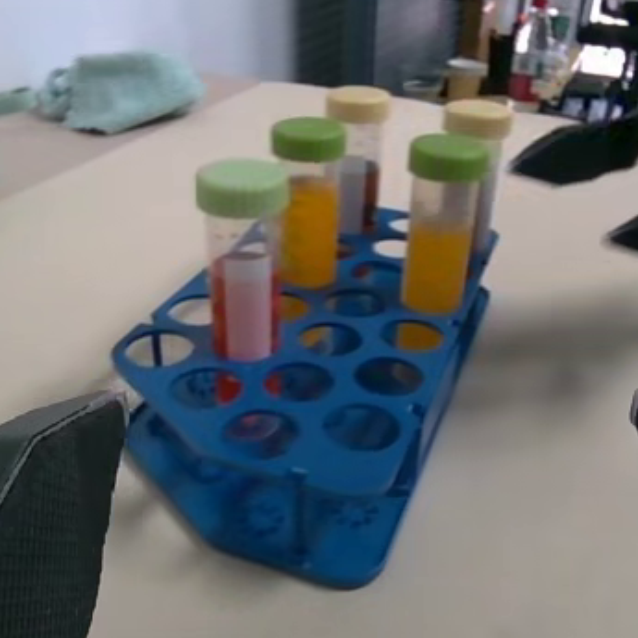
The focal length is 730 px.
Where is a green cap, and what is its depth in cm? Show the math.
Location: (233, 187)
Edges: (196, 189), (287, 189)
Span in the image = 287 - 196 = 91 px
Physical span ≈ 3.3 cm
Distance from the camera = focal length · physical span / span in the image = 730 · 3.3 / 91 = 26.5 cm
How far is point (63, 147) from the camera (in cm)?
67.3
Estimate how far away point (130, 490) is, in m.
0.289
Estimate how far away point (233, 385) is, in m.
0.288
